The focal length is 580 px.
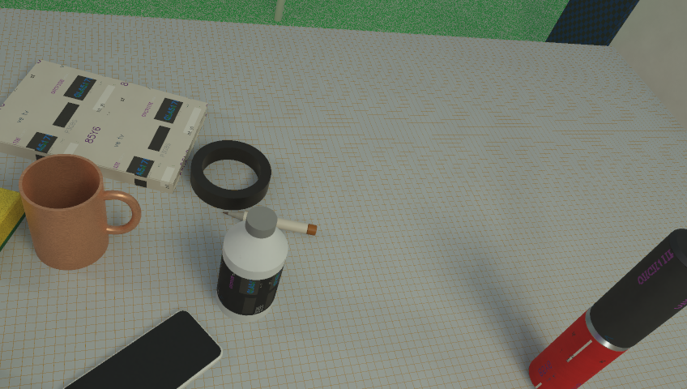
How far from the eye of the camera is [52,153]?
2.325ft

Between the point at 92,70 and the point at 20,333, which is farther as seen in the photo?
the point at 92,70

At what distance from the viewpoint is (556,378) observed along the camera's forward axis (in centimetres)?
64.2

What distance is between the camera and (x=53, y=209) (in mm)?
560

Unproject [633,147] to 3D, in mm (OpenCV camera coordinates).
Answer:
(531, -87, 1058)

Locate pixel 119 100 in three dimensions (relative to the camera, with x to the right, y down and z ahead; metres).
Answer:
(-0.308, -0.130, 0.796)

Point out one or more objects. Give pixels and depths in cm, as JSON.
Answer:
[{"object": "mug", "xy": [75, 225], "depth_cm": 58.5}, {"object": "bottle", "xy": [251, 266], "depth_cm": 56.9}, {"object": "can", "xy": [573, 356], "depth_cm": 61.3}]

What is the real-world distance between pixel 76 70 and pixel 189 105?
0.17 metres

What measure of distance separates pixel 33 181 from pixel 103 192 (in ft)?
0.24

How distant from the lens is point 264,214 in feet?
1.85

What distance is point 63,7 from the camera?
6.260 feet

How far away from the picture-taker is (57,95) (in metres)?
0.77

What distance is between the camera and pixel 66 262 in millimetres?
623

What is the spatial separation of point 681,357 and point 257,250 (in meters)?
0.59

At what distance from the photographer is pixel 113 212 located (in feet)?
2.29

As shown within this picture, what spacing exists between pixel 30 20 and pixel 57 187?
15.74 inches

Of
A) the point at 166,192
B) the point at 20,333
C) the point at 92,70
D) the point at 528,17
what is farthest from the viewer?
the point at 528,17

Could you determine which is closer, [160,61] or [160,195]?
[160,195]
